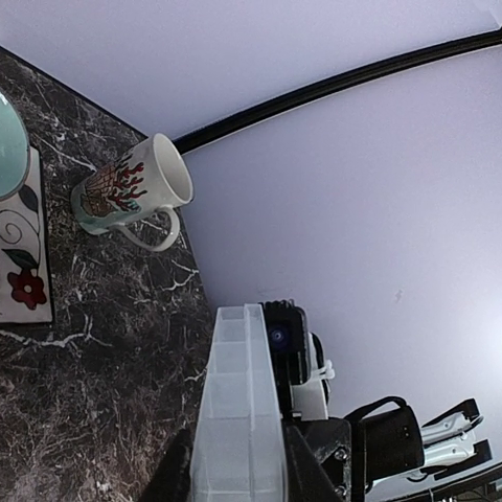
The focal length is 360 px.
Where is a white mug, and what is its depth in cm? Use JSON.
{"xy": [147, 182], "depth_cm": 38.9}
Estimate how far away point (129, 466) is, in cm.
35.3
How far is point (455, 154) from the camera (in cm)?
68.8
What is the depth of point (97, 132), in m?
0.544
